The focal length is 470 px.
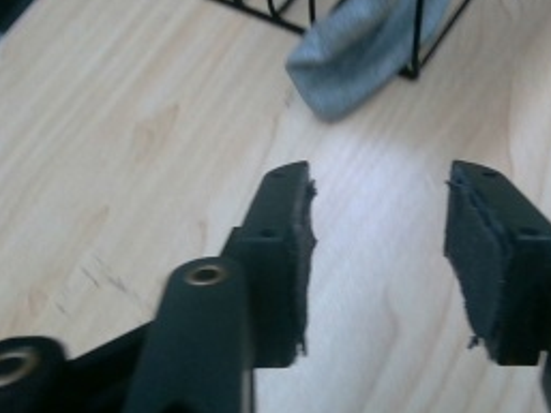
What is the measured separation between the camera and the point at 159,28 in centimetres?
30.5

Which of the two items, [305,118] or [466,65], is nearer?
[466,65]

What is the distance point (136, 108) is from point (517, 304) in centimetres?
25.4

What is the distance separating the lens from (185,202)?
243 mm

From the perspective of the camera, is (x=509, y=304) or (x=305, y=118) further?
(x=305, y=118)

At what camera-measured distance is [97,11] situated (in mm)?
339

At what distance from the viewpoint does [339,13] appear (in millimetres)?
212

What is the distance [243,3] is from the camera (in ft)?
0.921

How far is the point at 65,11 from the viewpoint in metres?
0.353

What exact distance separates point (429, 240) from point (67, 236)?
0.191 metres

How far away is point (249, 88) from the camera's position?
25.6 cm

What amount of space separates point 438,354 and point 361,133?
10.4cm

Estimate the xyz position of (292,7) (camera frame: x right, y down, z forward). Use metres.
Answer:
(0.011, -0.113, 0.266)

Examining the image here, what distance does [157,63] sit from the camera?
0.962 feet

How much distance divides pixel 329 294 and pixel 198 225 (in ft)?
0.253

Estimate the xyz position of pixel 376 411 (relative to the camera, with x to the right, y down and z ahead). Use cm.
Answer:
(3.8, 7.6, 16.8)

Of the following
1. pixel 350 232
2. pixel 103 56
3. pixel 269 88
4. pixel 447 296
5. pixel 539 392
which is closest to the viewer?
pixel 539 392

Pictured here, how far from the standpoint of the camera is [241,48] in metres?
0.271

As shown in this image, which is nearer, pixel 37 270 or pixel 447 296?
pixel 447 296

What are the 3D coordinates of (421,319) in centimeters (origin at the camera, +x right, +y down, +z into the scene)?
(5.7, 4.4, 17.4)

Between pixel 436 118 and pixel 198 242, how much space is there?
12.6 centimetres

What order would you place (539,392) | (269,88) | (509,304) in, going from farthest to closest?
(269,88) → (539,392) → (509,304)

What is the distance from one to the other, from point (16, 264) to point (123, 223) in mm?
68
